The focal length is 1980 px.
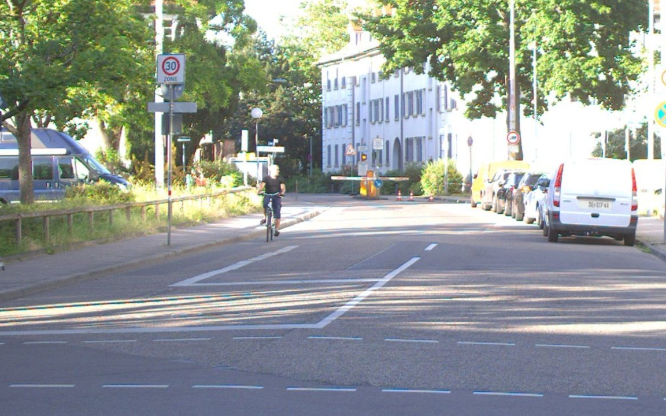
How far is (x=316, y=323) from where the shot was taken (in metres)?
20.2

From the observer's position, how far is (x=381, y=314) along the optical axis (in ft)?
70.0

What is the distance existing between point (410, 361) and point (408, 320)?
13.8 ft

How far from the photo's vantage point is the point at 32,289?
87.0ft

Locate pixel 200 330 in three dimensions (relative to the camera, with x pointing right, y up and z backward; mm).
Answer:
(-1329, -1222, -19943)

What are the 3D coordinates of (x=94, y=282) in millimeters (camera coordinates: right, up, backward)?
(-3560, -1100, -29753)

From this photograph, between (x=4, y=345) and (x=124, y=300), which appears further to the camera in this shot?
(x=124, y=300)

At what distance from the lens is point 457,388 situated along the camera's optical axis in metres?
14.5

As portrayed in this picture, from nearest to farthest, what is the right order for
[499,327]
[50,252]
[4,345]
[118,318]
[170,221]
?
[4,345] < [499,327] < [118,318] < [50,252] < [170,221]

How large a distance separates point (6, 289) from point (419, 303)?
6240 millimetres

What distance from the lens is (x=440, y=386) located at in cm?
1463

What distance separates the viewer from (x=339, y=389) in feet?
47.0

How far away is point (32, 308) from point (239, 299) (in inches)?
99.3

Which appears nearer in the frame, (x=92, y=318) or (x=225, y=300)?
(x=92, y=318)

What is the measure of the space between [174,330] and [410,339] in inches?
109

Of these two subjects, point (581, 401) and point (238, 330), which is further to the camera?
point (238, 330)

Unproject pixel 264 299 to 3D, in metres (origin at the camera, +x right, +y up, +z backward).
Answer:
(-0.84, -1.12, -24.52)

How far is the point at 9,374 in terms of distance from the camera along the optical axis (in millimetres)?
15680

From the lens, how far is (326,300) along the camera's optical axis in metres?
24.0

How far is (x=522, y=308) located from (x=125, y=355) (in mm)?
6633

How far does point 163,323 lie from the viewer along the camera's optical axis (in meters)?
20.9

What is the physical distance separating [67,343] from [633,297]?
907cm

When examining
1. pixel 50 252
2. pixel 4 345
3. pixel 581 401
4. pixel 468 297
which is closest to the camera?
pixel 581 401
